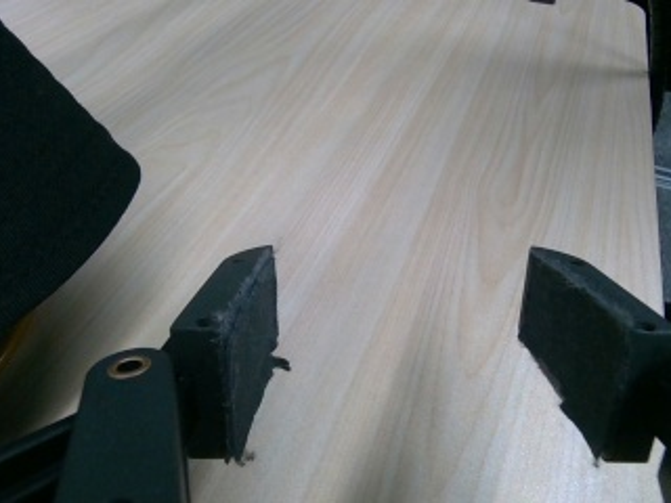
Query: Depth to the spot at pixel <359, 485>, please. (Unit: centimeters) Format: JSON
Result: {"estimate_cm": 14.0}
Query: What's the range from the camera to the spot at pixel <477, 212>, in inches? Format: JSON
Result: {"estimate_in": 8.5}
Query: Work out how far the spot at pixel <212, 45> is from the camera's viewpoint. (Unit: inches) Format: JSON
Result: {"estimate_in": 13.0}
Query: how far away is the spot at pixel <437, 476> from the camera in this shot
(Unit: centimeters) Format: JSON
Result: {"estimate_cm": 14.1}
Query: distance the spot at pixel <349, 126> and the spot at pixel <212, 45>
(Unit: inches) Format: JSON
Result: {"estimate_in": 5.5}
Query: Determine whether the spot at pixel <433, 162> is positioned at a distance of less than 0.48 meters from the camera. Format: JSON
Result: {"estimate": true}
